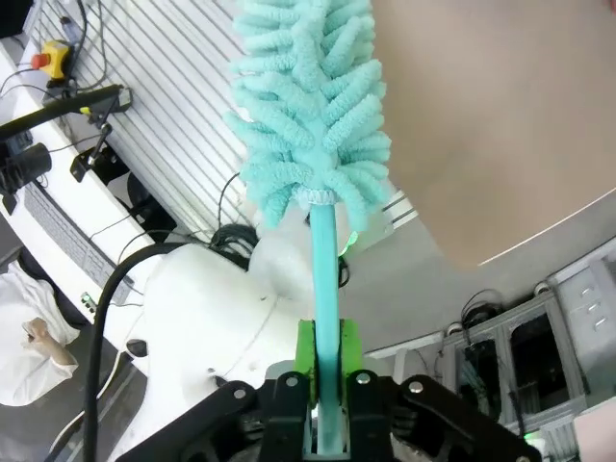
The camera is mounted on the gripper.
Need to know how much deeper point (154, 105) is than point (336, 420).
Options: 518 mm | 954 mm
518 mm
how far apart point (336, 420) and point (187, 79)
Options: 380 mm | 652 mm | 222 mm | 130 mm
652 mm
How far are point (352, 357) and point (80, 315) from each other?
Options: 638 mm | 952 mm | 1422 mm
1422 mm
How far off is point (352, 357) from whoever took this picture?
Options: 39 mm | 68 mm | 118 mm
118 mm
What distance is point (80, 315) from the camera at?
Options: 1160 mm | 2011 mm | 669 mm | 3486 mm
1160 mm
